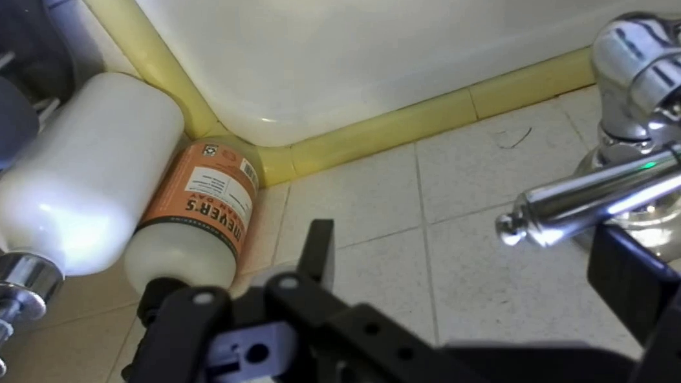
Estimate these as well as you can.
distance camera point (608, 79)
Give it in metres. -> 0.184 m
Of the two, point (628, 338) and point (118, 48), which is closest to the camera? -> Point (628, 338)
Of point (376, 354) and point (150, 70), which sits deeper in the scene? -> Point (150, 70)
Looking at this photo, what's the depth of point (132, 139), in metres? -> 0.304 m
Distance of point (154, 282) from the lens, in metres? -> 0.288 m
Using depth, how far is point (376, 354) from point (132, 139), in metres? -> 0.266 m
